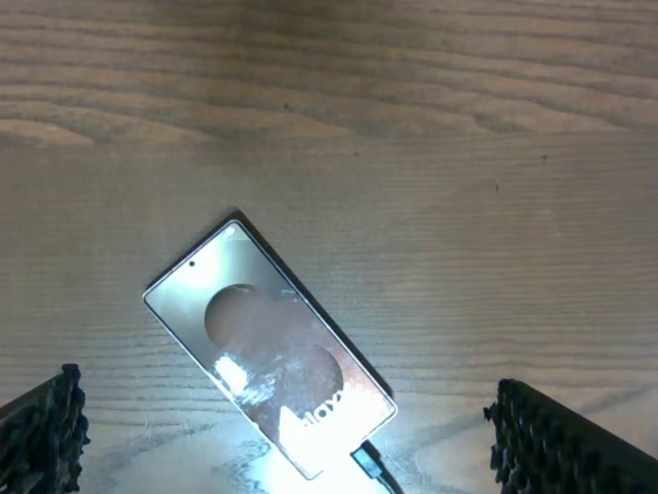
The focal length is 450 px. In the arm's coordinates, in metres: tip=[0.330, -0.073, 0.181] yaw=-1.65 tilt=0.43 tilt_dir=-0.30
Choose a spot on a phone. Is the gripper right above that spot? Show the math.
Phone: at (247, 321)
Going straight down, the gripper lands at: (271, 291)
Error right in the image ≈ -0.015 m
Error up in the image ≈ -0.019 m
Image right, in the arm's axes = (cos(yaw), sin(yaw)) = (cos(-1.65), sin(-1.65)) = (-0.079, -0.997)
Image up, in the arm's axes = (-sin(yaw), cos(yaw)) = (0.997, -0.079)
Move = error right * image right + error up * image up = -0.015 * (-0.079, -0.997) + (-0.019) * (0.997, -0.079) = (-0.018, 0.016) m
Goal = tip + move = (0.330, -0.073) + (-0.018, 0.016) = (0.312, -0.057) m
Distance to move = sqrt((-0.018)^2 + 0.016^2) = 0.024 m
Lined up (within 0.02 m)? 0.024 >= 0.02, so no
